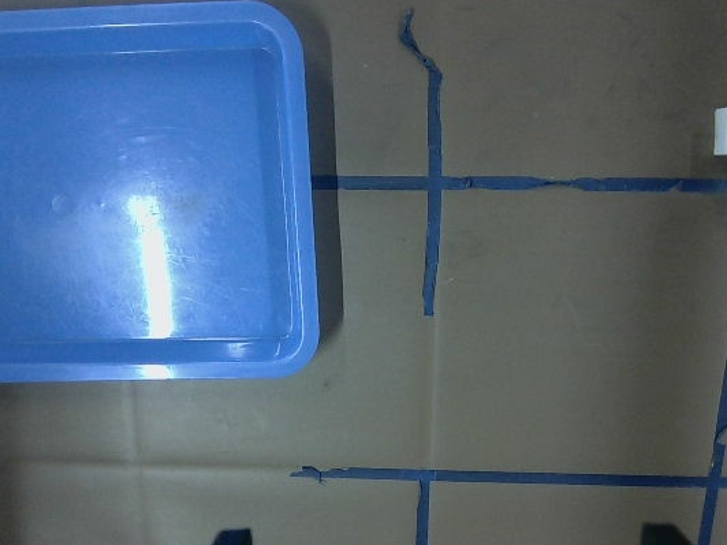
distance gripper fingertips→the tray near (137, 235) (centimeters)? 41 centimeters
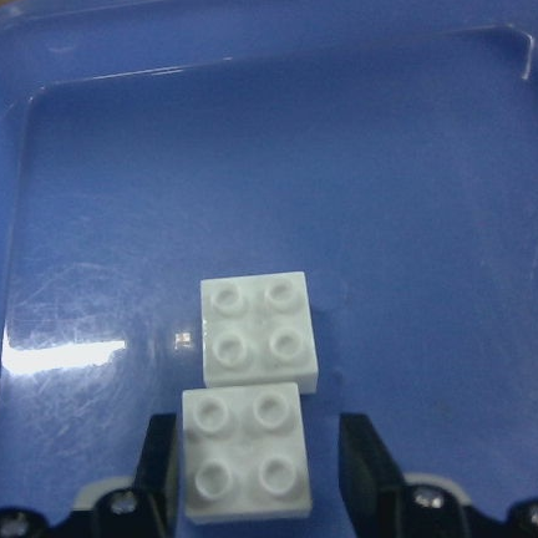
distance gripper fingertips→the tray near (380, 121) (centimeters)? 14 centimeters
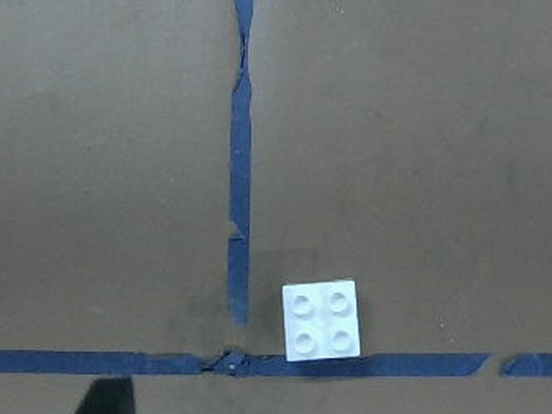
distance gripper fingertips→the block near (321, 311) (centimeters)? 17 centimeters
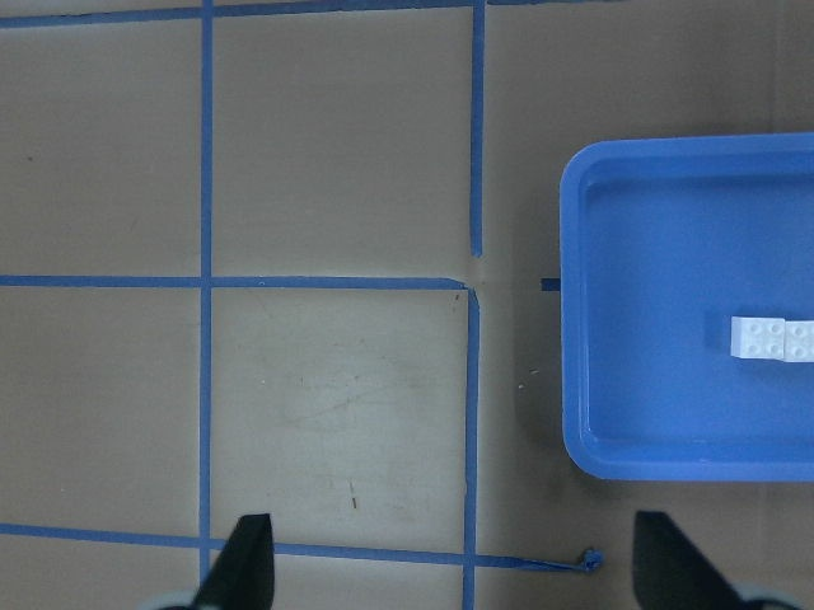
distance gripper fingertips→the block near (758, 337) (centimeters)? 40 centimeters
